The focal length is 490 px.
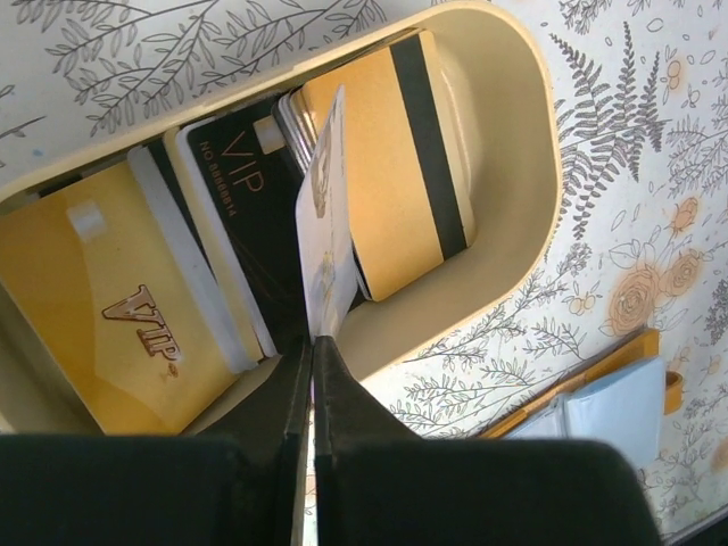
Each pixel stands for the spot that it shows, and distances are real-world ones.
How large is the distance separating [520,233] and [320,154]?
89mm

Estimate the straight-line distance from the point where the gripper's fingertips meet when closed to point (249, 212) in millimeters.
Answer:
46

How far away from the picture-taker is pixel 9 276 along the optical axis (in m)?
0.114

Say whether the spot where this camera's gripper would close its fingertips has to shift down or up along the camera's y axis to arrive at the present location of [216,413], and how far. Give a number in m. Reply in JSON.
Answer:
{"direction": "down", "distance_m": 0.028}

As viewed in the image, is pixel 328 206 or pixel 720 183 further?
pixel 720 183

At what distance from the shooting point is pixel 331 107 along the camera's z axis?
0.148 metres

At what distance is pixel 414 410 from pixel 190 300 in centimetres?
13.2

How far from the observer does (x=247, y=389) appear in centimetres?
16.7

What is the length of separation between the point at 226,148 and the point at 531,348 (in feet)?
0.643

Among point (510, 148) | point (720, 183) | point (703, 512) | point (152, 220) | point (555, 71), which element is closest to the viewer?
point (152, 220)

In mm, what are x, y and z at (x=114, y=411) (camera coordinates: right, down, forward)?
(-74, 41, 139)

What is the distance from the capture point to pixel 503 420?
10.87 inches

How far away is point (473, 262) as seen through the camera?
0.648 ft

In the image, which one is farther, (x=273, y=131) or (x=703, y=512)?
(x=703, y=512)

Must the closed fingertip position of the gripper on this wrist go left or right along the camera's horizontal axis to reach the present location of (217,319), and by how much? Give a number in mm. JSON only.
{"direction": "left", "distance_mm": 34}

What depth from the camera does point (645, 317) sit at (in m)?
0.308

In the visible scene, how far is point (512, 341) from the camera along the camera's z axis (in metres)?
0.260

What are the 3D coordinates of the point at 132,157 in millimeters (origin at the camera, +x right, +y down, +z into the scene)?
(-66, -33, 133)

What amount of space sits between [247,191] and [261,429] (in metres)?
0.095

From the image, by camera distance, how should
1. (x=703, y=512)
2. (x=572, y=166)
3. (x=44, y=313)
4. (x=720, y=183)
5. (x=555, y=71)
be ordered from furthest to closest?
(x=703, y=512) → (x=720, y=183) → (x=572, y=166) → (x=555, y=71) → (x=44, y=313)

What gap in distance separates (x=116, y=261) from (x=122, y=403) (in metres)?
0.043

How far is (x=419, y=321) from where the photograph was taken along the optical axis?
18.0cm

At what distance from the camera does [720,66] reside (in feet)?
0.882

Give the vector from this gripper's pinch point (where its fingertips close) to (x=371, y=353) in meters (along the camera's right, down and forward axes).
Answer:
(0.018, 0.008, 0.025)

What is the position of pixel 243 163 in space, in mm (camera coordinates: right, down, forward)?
(-37, -34, 150)

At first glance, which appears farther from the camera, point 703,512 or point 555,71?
point 703,512

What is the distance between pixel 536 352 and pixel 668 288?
10.3cm
